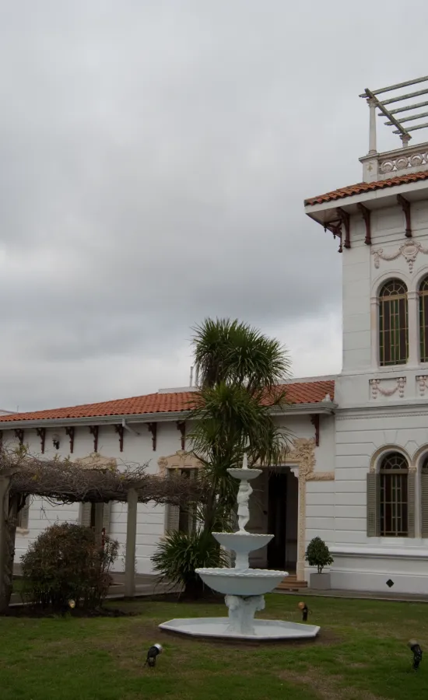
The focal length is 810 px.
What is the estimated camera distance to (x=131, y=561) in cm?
1598

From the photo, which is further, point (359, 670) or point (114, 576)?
point (114, 576)

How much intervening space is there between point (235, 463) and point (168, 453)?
7271 millimetres

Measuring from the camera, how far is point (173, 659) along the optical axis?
9570 mm

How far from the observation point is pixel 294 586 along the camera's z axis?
62.0 feet

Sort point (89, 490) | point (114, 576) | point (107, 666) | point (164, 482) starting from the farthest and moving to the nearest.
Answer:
1. point (114, 576)
2. point (164, 482)
3. point (89, 490)
4. point (107, 666)

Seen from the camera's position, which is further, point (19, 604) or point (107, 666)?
point (19, 604)

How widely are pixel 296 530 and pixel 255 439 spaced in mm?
9726

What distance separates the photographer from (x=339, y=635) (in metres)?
11.5

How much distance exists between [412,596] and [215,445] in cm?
547

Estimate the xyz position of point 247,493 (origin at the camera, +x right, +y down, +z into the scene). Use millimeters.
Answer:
(507, 2201, 12469)

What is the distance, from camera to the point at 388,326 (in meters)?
19.4

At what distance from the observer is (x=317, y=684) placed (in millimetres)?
8750

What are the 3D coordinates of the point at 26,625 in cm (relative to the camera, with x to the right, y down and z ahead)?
(-276, 406, 1196)

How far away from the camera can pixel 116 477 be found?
1535cm

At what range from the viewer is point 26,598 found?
1370 cm

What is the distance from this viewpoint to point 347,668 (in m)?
9.41

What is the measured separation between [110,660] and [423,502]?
1032 centimetres

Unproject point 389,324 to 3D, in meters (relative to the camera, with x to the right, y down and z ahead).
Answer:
(4.19, -0.60, 19.44)

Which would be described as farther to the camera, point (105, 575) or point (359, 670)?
point (105, 575)

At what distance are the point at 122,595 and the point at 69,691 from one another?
8064 millimetres

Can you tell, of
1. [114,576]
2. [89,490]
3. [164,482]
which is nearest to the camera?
[89,490]

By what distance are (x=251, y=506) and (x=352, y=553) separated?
5.95 m
